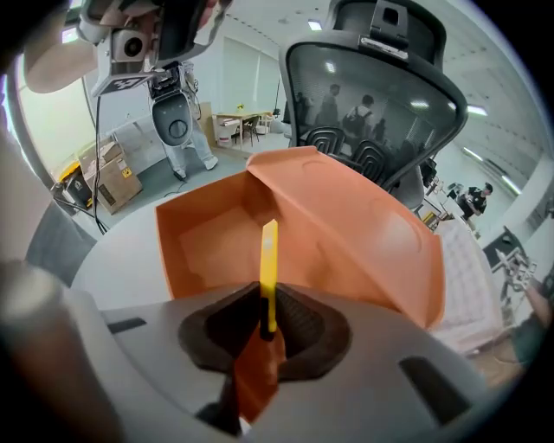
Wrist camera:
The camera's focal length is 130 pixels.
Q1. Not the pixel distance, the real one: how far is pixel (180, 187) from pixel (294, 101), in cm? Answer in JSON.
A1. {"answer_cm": 185.7}

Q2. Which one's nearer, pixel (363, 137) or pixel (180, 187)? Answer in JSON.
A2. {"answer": "pixel (363, 137)"}

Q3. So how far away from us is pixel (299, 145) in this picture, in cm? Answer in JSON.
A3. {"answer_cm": 45.3}

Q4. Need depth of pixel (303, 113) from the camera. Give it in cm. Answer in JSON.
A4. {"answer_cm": 34.7}

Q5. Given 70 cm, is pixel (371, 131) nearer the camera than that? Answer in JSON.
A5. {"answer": true}

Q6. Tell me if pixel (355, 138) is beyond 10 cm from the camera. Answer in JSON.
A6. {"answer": true}

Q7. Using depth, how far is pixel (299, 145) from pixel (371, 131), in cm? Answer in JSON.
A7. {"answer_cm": 25.6}

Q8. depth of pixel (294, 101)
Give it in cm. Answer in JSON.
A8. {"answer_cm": 32.3}

